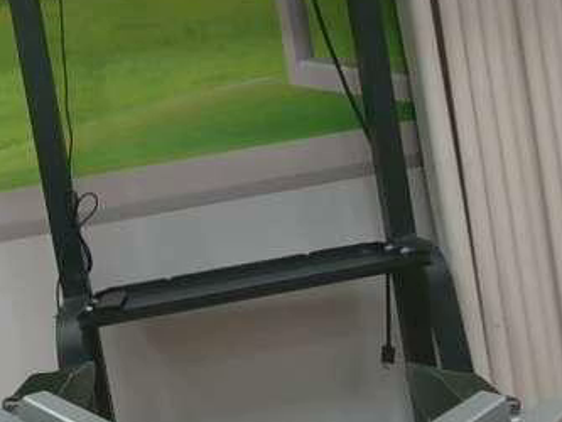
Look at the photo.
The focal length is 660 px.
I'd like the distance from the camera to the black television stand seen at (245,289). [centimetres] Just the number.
86.5
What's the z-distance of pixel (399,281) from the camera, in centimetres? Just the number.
108.2
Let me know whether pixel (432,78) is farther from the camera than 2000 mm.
nope
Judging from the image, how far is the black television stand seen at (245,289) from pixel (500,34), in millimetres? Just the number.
604
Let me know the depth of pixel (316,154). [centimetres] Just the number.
118.9
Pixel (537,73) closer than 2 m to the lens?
yep
